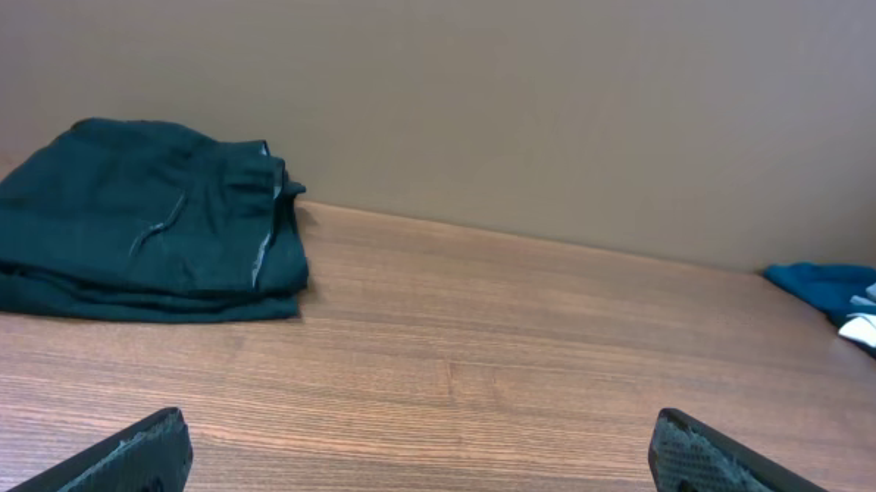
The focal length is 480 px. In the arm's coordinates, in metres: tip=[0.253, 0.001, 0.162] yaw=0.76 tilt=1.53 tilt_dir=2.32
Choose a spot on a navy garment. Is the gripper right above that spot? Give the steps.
Navy garment: at (134, 228)
Going straight down, the gripper lands: below the picture
Gap right in the picture ≈ -0.228 m
Gap up in the picture ≈ 0.315 m
Picture right, in the arm's axes = (cos(yaw), sin(yaw)) = (cos(0.76), sin(0.76)) = (0.725, 0.689)
Picture up, in the arm's axes = (-sin(yaw), cos(yaw)) = (-0.689, 0.725)
Move = gap right × picture right + gap up × picture up = -0.228 × (0.725, 0.689) + 0.315 × (-0.689, 0.725) = (-0.382, 0.071) m
New position = tip + move = (0.253, 0.001) + (-0.382, 0.071) = (-0.129, 0.072) m
Distance to move = √((-0.382)² + 0.071²) = 0.389 m
Lined up (within 0.02 m)? 0.389 ≥ 0.02, so no
